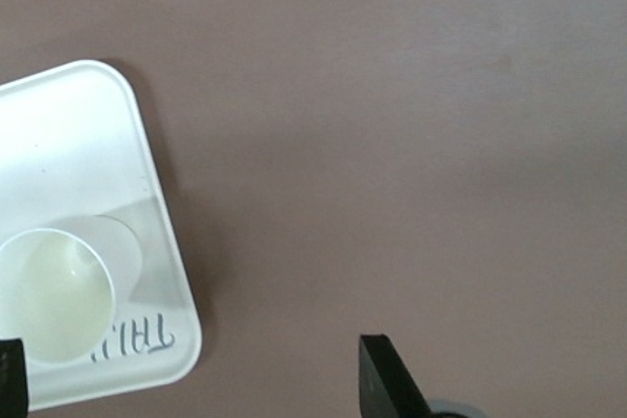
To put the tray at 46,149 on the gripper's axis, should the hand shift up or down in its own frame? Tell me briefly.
Move the gripper up.
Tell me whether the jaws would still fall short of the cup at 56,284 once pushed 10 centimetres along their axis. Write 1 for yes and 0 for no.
1
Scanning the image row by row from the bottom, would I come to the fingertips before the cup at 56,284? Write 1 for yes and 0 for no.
1.
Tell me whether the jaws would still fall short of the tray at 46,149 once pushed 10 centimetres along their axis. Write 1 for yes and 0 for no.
1
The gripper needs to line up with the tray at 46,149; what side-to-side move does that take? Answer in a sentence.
Centering the tool tip on the tray at 46,149 calls for a sideways translation of 11.3 centimetres to the left.
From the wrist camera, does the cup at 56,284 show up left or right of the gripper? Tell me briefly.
The cup at 56,284 is positioned to the gripper's left.
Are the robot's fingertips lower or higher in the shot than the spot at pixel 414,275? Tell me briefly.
In the shot, the robot's fingertips appear lower than the spot at pixel 414,275.
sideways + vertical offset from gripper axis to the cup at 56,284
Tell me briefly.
Move 10.6 centimetres to the left and 6.4 centimetres down.
